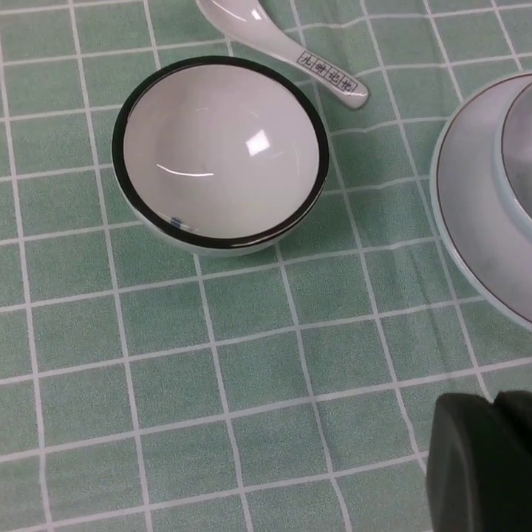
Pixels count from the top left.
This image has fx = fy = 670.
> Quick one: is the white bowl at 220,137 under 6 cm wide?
nope
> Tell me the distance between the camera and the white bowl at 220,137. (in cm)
37.7
